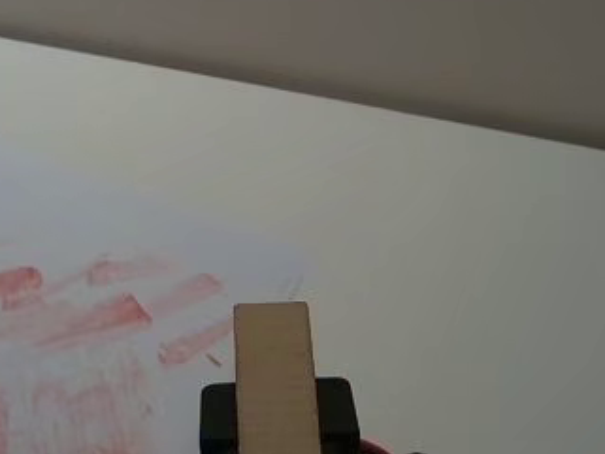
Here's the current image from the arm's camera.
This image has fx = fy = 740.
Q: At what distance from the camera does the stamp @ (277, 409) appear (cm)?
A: 16.4 centimeters or so.
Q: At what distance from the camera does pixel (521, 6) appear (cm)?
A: 32.0 centimeters or so.
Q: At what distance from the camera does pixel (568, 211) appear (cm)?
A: 32.8 centimeters or so.
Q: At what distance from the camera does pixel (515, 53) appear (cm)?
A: 33.6 centimeters or so.
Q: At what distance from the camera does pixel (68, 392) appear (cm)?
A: 27.3 centimeters or so.
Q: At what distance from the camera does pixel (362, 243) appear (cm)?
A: 31.8 centimeters or so.
